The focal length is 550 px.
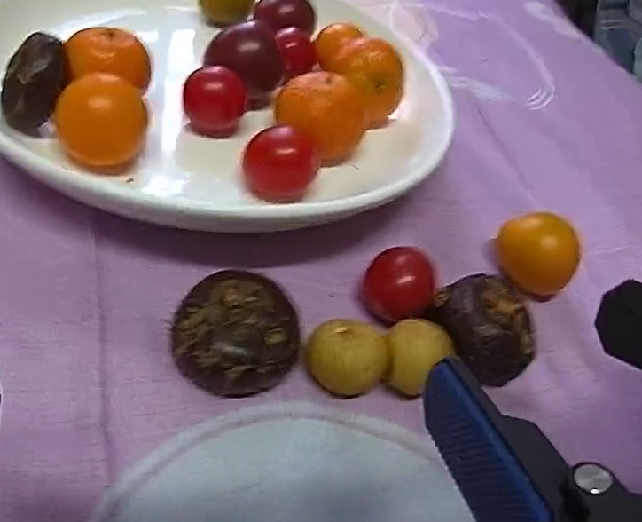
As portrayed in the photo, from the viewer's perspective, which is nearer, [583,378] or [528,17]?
[583,378]

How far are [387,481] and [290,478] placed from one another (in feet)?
0.108

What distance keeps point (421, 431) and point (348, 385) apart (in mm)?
34

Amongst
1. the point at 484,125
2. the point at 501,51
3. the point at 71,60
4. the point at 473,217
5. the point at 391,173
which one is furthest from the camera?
the point at 501,51

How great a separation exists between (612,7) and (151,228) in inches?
46.04

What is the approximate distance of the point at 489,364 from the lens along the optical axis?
19.1cm

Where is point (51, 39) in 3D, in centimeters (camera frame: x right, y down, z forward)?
(-11.5, -9.7, 20.2)

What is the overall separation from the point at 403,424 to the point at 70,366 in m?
0.116

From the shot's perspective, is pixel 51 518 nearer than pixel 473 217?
Yes

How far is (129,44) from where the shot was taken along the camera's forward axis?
22.2 cm

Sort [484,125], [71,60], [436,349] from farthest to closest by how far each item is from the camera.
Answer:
[484,125]
[71,60]
[436,349]

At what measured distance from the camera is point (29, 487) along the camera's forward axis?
0.134 m

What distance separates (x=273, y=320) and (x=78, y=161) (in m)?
0.104

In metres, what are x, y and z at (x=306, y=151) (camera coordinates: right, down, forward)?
(-0.005, -0.044, 0.217)

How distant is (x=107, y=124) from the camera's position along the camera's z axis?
0.194 metres

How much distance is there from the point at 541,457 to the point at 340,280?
0.140 m

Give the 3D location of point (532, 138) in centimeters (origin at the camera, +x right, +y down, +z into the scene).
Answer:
(14.2, -7.7, 33.6)

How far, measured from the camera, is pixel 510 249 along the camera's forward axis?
0.241 m

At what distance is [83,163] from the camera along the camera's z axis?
0.201 m

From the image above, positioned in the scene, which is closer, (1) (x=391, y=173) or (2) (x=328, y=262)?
(2) (x=328, y=262)

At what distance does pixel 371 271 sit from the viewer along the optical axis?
8.23 inches

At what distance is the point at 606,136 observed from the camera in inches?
14.67

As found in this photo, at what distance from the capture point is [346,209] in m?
0.196
